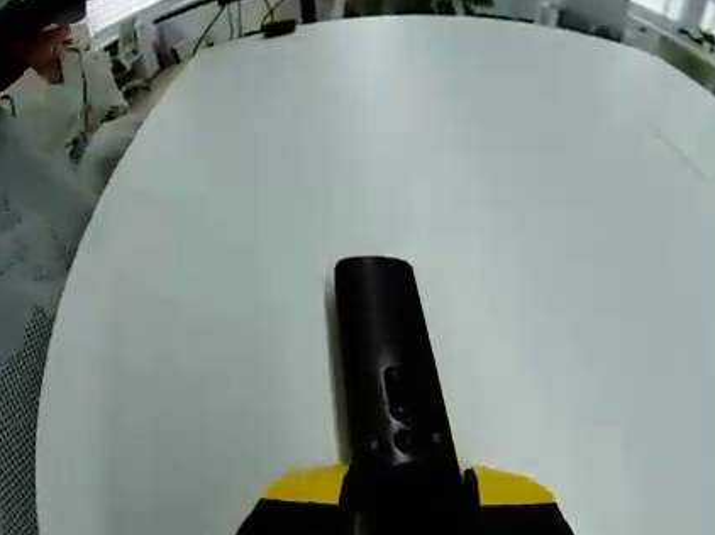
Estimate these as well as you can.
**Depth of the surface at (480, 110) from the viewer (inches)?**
11.3 in

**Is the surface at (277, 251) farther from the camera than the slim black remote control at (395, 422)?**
Yes

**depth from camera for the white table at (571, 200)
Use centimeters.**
20.5 cm

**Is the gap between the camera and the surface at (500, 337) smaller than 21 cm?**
Yes

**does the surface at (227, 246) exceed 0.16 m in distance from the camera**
Yes

